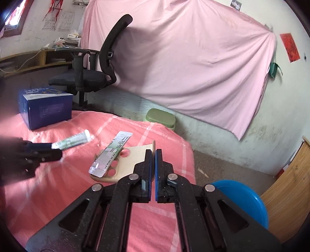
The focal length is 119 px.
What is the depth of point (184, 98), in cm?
95.5
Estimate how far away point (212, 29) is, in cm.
65.2
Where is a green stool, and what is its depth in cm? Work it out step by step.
Location: (160, 118)
Opposite edges: (146, 113), (175, 123)
Size in pixels = √((175 − 146)² + (123 − 113)²) = 31 px
True size ≈ 23.4 cm
Depth = focal length × true size / size in pixels = 119 × 23.4 / 31 = 89.8 cm
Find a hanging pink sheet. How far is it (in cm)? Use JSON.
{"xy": [184, 64], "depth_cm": 84.6}
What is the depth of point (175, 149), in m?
0.278
